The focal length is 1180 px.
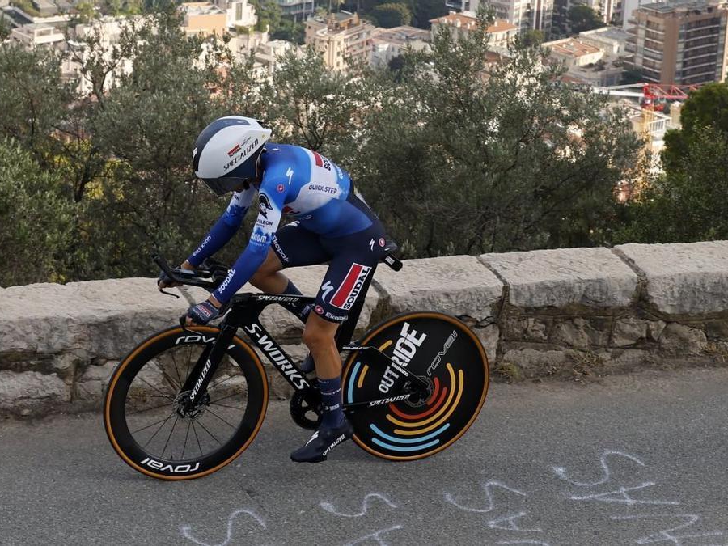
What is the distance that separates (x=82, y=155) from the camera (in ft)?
51.1

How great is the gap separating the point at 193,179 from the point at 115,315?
8.80 m

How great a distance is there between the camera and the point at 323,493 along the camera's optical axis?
190 inches

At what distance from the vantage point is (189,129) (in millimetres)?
13811

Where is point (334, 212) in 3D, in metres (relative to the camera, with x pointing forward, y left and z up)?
(4.79, 0.12, 0.25)

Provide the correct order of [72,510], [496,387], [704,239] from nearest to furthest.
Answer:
[72,510] < [496,387] < [704,239]

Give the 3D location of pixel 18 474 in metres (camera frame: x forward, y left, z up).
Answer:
(4.86, 1.42, -0.83)

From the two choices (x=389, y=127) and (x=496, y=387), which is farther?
(x=389, y=127)

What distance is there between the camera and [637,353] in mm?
6174

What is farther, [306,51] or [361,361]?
[306,51]

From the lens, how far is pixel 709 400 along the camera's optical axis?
19.1 ft

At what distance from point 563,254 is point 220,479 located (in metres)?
2.33

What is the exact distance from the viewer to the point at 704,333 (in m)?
6.23

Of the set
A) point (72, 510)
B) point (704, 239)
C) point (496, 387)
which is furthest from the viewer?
point (704, 239)

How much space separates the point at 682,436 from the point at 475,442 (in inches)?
37.9

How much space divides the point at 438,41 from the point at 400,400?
11212 millimetres

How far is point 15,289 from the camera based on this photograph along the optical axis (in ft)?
18.2

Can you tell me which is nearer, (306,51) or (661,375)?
(661,375)

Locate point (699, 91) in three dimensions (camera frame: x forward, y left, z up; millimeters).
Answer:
(31408, -8917, 4819)

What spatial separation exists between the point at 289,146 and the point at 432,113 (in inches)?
405

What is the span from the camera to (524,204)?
1417 centimetres

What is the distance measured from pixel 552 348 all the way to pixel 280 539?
6.95 ft

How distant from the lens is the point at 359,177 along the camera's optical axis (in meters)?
14.9
